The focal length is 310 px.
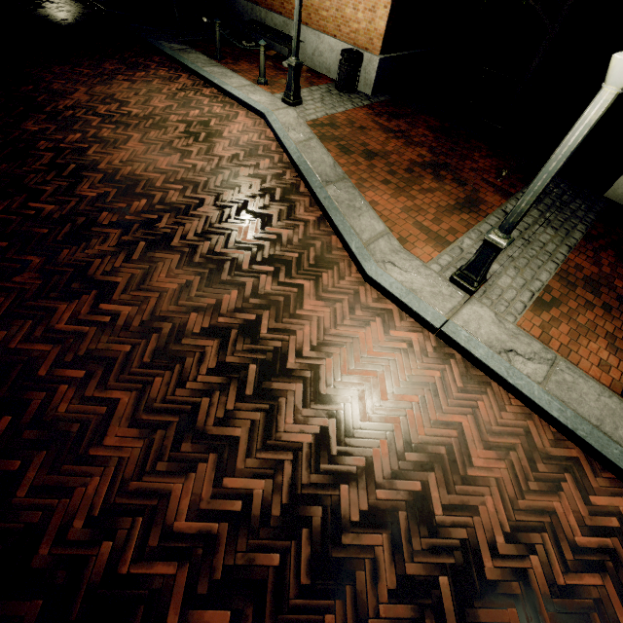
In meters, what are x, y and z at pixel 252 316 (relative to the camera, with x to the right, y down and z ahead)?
(-0.73, 0.07, 3.84)

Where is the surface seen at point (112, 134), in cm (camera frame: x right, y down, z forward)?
(-383, -340, 600)

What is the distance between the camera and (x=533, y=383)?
3.59 metres

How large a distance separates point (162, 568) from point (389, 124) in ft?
29.5

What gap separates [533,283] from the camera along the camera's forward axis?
15.3ft

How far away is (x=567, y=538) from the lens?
281 centimetres

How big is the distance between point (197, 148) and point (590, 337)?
23.6 ft

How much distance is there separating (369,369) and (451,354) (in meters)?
1.11

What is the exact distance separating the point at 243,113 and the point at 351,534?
823 cm

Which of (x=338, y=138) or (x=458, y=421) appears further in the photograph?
(x=338, y=138)

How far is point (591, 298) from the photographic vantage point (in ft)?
15.3

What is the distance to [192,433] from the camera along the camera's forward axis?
2953 millimetres

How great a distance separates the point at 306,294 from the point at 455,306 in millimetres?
2006

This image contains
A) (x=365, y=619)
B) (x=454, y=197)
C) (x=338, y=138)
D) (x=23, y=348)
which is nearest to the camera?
(x=365, y=619)

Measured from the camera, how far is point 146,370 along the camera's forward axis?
3270 mm

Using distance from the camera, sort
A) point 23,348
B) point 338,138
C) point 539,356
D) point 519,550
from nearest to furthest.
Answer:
point 519,550
point 23,348
point 539,356
point 338,138

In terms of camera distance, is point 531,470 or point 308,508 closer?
point 308,508

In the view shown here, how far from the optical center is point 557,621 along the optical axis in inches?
96.7

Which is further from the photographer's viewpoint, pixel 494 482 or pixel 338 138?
pixel 338 138

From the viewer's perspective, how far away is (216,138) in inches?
252

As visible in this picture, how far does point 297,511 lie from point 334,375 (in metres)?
1.35

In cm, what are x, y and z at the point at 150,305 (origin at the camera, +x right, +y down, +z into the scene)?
(-195, -8, 376)

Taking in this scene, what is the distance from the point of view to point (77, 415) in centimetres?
293
